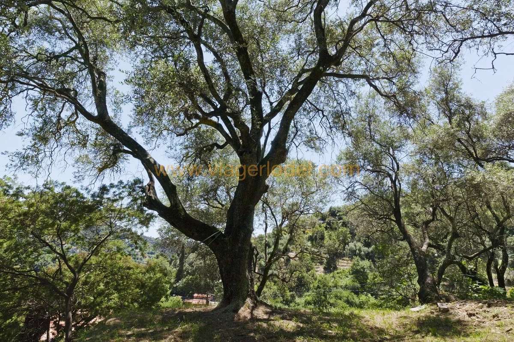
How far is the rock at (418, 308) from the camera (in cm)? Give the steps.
Endpoints: (410, 310), (426, 305)
Physical size ≈ 38.9 cm
Size in pixels = √((426 − 410)² + (310 − 305)²) = 17 px
Focal length ≈ 270 px
Distance from the camera = focal length × physical size ÷ size in pixels = 270 × 38.9 ÷ 17 = 617.8 cm
